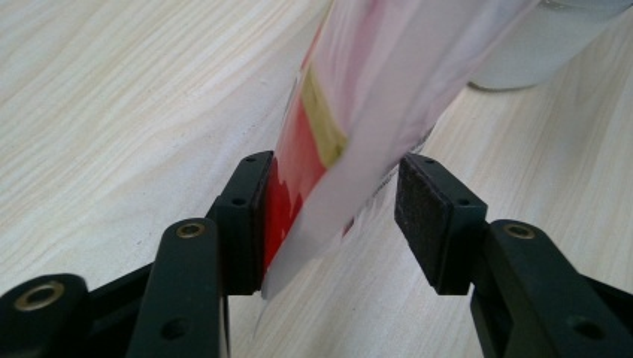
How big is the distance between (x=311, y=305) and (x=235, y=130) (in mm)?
103

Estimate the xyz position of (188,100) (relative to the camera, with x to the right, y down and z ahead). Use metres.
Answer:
(-0.075, -0.046, 0.190)

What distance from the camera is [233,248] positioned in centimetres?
7.9

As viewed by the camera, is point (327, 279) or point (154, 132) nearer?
point (327, 279)

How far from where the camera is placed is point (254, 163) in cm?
10.0

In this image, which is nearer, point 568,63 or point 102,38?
point 102,38

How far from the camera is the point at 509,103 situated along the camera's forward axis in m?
0.214

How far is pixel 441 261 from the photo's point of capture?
0.082 metres

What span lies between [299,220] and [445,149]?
0.134 metres

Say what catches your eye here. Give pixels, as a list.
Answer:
- bag (351, 112)

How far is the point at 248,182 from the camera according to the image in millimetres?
88

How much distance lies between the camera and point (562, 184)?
19.4cm

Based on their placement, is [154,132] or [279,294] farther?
[154,132]

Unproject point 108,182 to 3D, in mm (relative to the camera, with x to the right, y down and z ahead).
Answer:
(-107, 2, 166)

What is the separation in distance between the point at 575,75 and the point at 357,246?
0.208 meters

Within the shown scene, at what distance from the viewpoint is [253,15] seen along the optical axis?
0.727ft

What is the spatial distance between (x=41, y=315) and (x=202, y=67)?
0.176 m

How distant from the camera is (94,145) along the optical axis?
173mm
